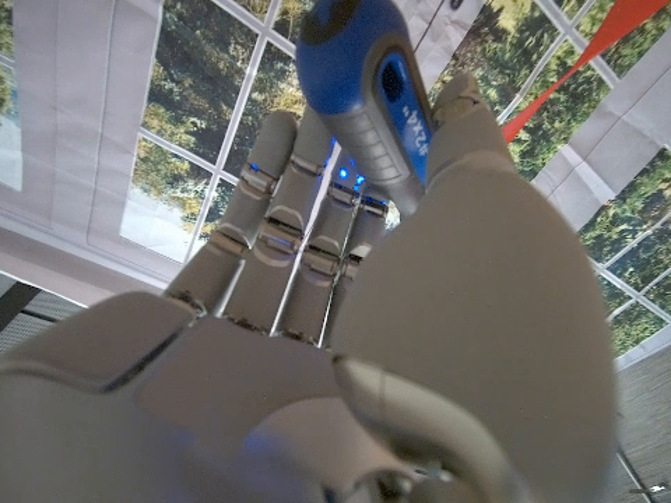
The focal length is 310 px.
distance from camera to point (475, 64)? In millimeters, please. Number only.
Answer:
415
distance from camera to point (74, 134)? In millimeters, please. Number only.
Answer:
470
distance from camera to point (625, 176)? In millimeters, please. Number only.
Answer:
516
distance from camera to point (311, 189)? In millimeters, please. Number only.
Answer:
119
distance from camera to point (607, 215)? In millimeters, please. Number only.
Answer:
554
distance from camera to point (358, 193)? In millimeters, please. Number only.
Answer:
126
